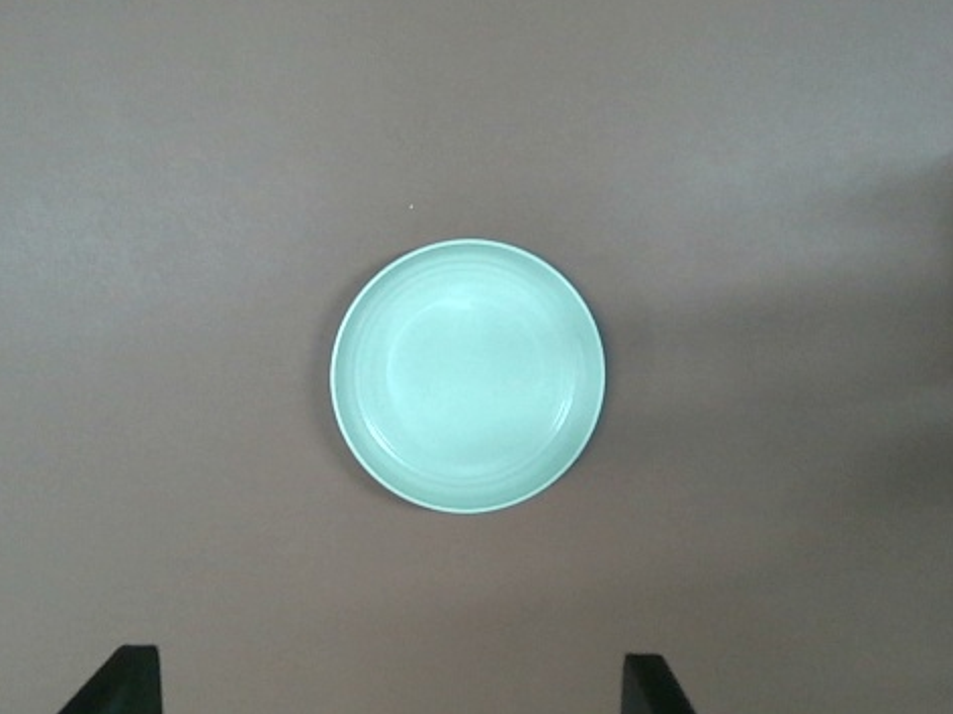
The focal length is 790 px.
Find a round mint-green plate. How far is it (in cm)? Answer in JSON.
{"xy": [468, 367], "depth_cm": 53.8}
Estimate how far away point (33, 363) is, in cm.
53.8
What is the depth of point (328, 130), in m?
0.514
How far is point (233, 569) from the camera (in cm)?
56.0
